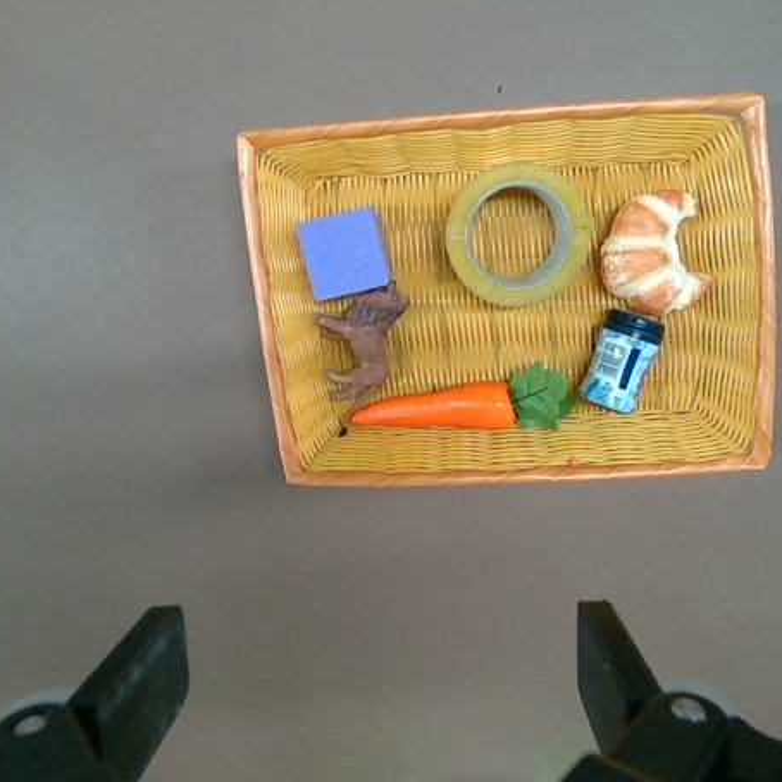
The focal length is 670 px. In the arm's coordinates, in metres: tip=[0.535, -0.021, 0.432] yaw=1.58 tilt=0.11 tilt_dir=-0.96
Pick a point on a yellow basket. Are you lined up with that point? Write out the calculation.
Yellow basket: pixel (264, 298)
Spot straight below the gripper: (453, 353)
Offset right in the picture ~ -0.145 m
Offset up in the picture ~ 0.052 m
Picture right, in the arm's axes = (cos(yaw), sin(yaw)) = (cos(1.58), sin(1.58)) = (-0.009, 1.000)
Picture up, in the arm's axes = (-sin(yaw), cos(yaw)) = (-1.000, -0.009)
Move = offset right * picture right + offset up * picture up = -0.145 * (-0.009, 1.000) + 0.052 * (-1.000, -0.009) = (-0.051, -0.145) m
New position = tip + move = (0.535, -0.021) + (-0.051, -0.145) = (0.484, -0.166) m
Length of the move = sqrt((-0.051)**2 + (-0.145)**2) = 0.154 m
Lined up (within 0.02 m)? 0.154 >= 0.02, so no
